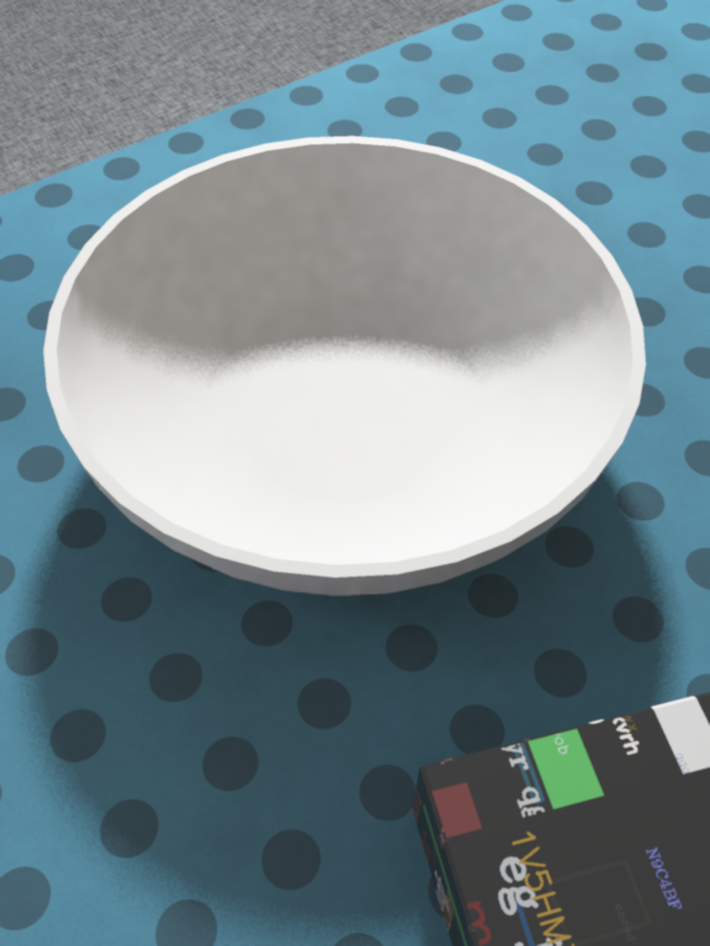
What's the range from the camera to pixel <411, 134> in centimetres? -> 35.9
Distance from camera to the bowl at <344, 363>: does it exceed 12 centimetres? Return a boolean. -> true
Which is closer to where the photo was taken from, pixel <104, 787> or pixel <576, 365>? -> pixel <104, 787>
